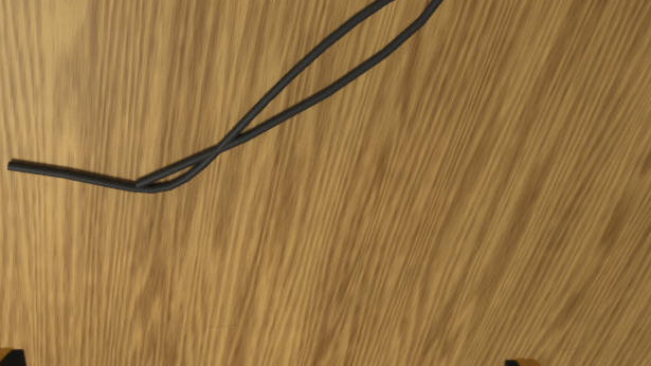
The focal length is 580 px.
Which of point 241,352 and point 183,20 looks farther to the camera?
point 241,352

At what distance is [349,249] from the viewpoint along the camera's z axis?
0.304m

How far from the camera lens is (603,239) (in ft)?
1.082

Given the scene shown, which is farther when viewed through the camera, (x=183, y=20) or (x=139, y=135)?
(x=139, y=135)

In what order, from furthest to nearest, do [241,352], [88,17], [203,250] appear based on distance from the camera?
[241,352], [203,250], [88,17]

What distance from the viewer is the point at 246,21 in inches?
9.36

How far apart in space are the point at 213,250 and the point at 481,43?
16.2 cm

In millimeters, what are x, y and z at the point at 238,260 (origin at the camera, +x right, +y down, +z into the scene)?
(-44, 40, 297)

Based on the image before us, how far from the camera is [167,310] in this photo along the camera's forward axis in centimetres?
30.5

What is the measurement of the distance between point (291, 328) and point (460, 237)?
0.351 ft

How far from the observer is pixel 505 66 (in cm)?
26.6

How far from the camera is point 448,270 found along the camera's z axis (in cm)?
32.3

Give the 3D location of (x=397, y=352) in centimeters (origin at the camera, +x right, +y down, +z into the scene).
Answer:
(4.3, 10.3, 34.9)

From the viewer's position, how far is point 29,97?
0.239m

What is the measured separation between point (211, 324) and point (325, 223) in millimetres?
86

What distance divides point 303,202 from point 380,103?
6.2 cm

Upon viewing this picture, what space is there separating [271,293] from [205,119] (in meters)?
0.106

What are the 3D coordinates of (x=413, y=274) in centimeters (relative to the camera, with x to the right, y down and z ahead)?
(4.9, 5.1, 32.0)

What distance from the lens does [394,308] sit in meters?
0.330

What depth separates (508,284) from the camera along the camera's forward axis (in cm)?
33.5

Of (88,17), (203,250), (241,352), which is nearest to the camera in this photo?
(88,17)

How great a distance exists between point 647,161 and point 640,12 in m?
0.084

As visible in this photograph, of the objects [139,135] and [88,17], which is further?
[139,135]
